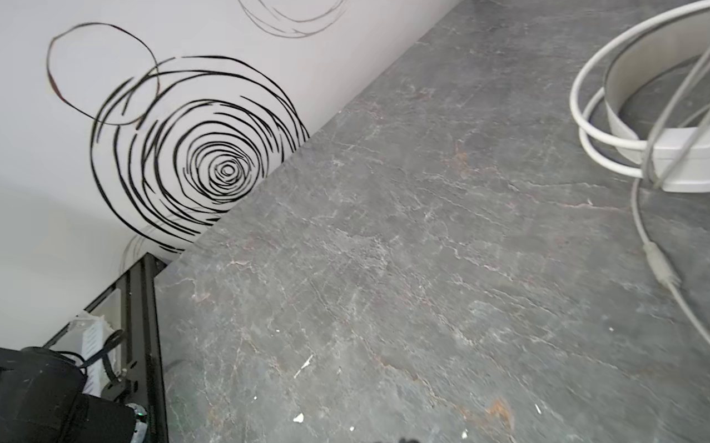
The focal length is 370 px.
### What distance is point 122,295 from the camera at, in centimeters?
61.6 centimeters, roughly.

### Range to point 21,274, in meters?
About 0.599 meters.

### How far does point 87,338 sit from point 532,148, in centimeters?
Close to 65.7 centimeters.

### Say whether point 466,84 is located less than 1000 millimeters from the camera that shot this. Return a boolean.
true

